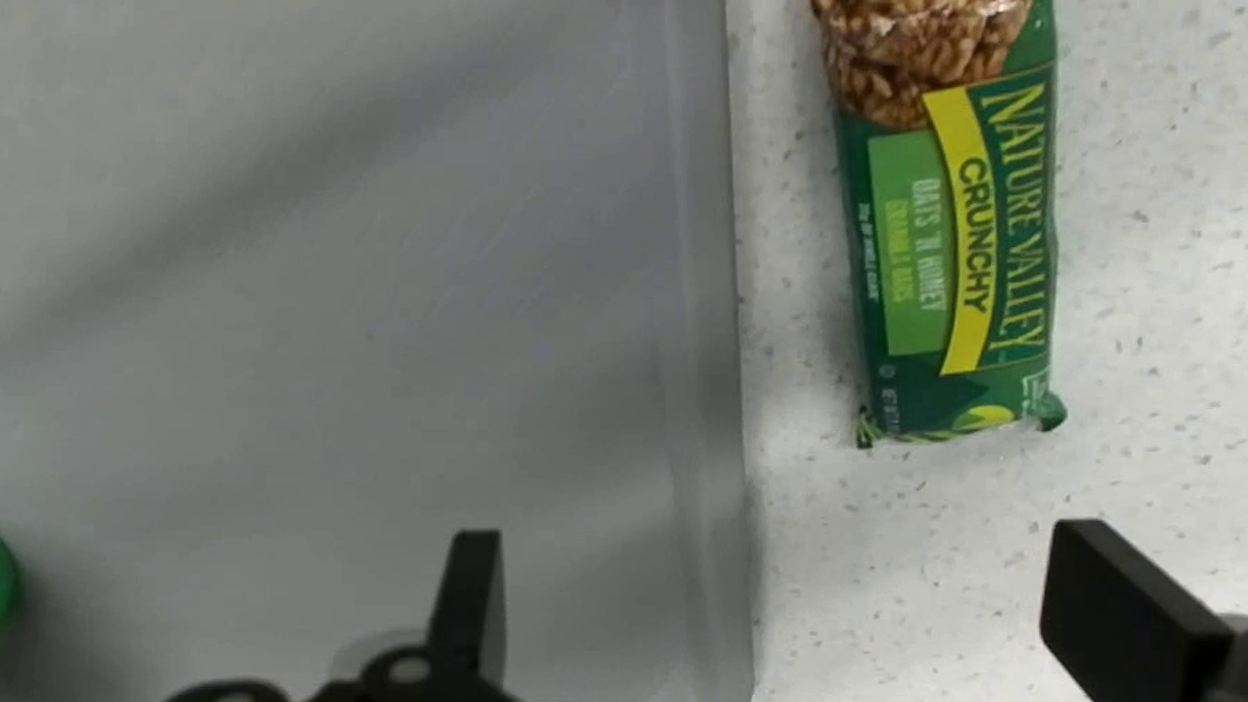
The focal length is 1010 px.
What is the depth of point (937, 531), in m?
0.291
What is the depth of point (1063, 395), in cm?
25.9
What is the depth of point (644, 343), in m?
0.259
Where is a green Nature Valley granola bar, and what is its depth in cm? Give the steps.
Location: (936, 29)
Edge pixels: (846, 205), (1052, 197)
Size in pixels = √((1052 - 846)² + (205 - 197)²) = 206 px
Real size ≈ 4.1 cm
Depth = focal length · real size / size in pixels = 1010 · 4.1 / 206 = 20.1 cm
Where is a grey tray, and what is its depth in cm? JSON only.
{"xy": [217, 260], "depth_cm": 25.6}
